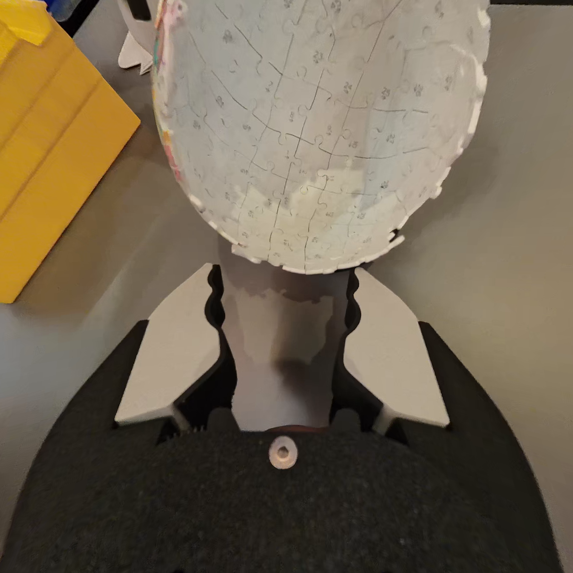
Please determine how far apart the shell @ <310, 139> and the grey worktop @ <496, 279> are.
I get 0.130 meters.
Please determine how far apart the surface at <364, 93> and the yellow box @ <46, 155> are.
I get 0.300 meters.
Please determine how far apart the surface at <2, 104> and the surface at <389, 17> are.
I get 0.297 meters.
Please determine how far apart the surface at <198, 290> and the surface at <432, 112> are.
I get 0.124 meters.
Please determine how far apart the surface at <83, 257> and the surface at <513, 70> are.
I get 0.398 meters.
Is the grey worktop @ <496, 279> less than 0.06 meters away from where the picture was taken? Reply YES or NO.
NO
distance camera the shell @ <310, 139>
About 0.137 meters.
